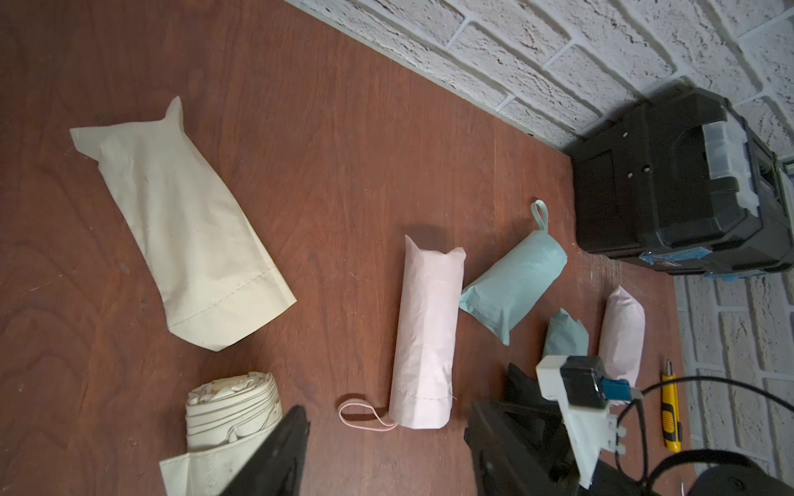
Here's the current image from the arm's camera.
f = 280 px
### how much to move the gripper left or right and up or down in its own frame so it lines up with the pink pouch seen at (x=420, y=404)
Go 28 mm right and 149 mm down.

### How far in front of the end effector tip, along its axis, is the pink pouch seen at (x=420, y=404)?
Estimated 114 mm.

